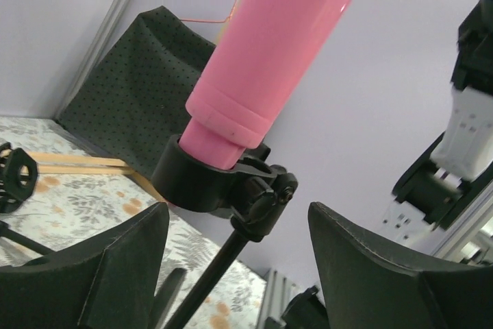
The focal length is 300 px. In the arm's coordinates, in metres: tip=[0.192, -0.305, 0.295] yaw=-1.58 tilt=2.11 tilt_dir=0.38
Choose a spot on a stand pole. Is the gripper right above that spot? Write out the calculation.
Stand pole: at (237, 241)
Spot straight below the gripper: (239, 204)
Error right in the picture ≈ 0.010 m
Error up in the picture ≈ 0.001 m
Picture right, in the arm's axes = (cos(yaw), sin(yaw)) = (cos(-1.58), sin(-1.58)) = (-0.009, -1.000)
Picture up, in the arm's axes = (-sin(yaw), cos(yaw)) = (1.000, -0.009)
Move = error right × picture right + error up × picture up = 0.010 × (-0.009, -1.000) + 0.001 × (1.000, -0.009) = (0.001, -0.010) m
Goal = tip + move = (0.192, -0.305) + (0.001, -0.010) = (0.193, -0.315) m
Length of the move = √(0.001² + (-0.010)²) = 0.010 m
Lined up (within 0.02 m)? 0.010 < 0.02, so yes
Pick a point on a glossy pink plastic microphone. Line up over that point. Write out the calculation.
Glossy pink plastic microphone: at (275, 35)
Spot straight below the gripper: (239, 204)
Error right in the picture ≈ -0.028 m, ignoring height (the point only appears right of the landing spot because of the viewpoint)
Error up in the picture ≈ -0.039 m, ignoring height (the point only appears above the landing spot because of the viewpoint)
Picture right, in the arm's axes = (cos(yaw), sin(yaw)) = (cos(-1.58), sin(-1.58)) = (-0.009, -1.000)
Picture up, in the arm's axes = (-sin(yaw), cos(yaw)) = (1.000, -0.009)
Move = error right × picture right + error up × picture up = -0.028 × (-0.009, -1.000) + (-0.039) × (1.000, -0.009) = (-0.039, 0.028) m
Goal = tip + move = (0.192, -0.305) + (-0.039, 0.028) = (0.153, -0.277) m
Length of the move = √((-0.039)² + 0.028²) = 0.048 m
Already lined up (within 0.02 m)? 0.048 ≥ 0.02, so no
